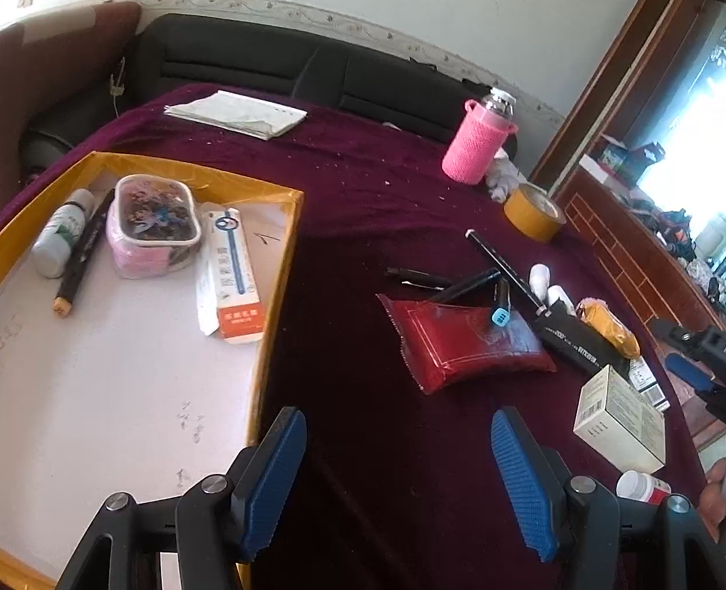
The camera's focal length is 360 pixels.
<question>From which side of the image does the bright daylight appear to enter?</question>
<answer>The right side</answer>
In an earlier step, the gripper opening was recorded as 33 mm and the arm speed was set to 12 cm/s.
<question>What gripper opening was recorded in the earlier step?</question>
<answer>The recorded gripper opening was 33 mm.</answer>
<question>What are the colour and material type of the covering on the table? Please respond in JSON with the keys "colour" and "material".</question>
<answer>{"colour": "dark purple", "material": "cloth"}</answer>
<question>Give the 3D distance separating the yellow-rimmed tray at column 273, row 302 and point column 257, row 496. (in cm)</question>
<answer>14 cm</answer>
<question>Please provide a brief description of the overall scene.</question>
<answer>A table covered with a dark purple cloth holds a white, yellow-edged tray on the left and an assortment of items on the right, including markers, a red packet, a box and a roll of tape. A bottle in a pink cover stands towards the back, with a black sofa behind the table. Black and blue gripper fingers are visible along the lower edge of the image.</answer>
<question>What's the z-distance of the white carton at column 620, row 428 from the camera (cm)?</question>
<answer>23 cm</answer>
